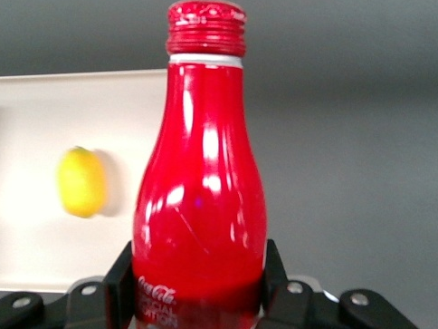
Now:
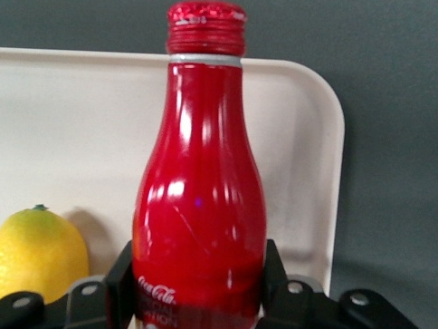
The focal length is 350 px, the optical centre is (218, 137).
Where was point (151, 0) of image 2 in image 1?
[113, 42]
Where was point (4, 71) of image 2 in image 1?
[38, 85]
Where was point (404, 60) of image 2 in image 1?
hidden
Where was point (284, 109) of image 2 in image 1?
hidden
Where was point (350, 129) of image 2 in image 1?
hidden
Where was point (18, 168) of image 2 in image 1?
[54, 134]
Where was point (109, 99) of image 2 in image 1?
[98, 93]
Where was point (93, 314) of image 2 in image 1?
on the gripper
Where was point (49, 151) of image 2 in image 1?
[69, 123]
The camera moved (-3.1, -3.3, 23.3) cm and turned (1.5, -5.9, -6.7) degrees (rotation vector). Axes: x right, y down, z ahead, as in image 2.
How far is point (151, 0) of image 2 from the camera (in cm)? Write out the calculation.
Same point in image 1: (113, 42)
Lens distortion: small
Corrected for the turn = (113, 42) rotated by (-1.5, 5.9, 6.7) degrees = (163, 45)
Shift in y = 45 - 0 = 45 px
Pixels from centre = 45 - 137 = -92 px
Depth = (focal length × move down - pixels from centre × move ahead) / shift = (350 × (-3.3) - (-92) × 23.3) / 45 = (-1155 - (-2143.6)) / 45 = 988.6 / 45 = 22.0 cm
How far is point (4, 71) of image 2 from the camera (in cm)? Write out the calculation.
Same point in image 1: (38, 85)
Lens distortion: small
Corrected for the turn = (38, 85) rotated by (-1.5, 5.9, 6.7) degrees = (88, 79)
Shift in x = 88 - 4 = 84 px
Pixels from centre = 88 - 218 = -130 px
Depth = (focal length × move right - pixels from centre × move ahead) / shift = (350 × (-3.1) - (-130) × 23.3) / 84 = (-1085 - (-3029)) / 84 = 1944 / 84 = 23.1 cm
